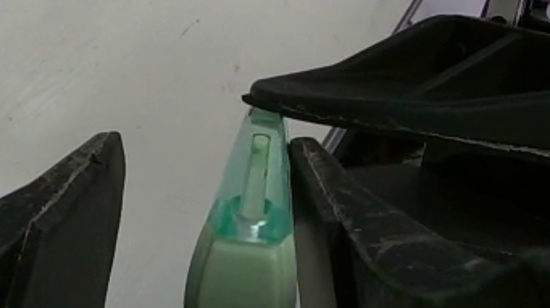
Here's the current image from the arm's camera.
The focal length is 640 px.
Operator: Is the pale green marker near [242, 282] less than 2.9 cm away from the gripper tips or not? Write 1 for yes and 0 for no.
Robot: 0
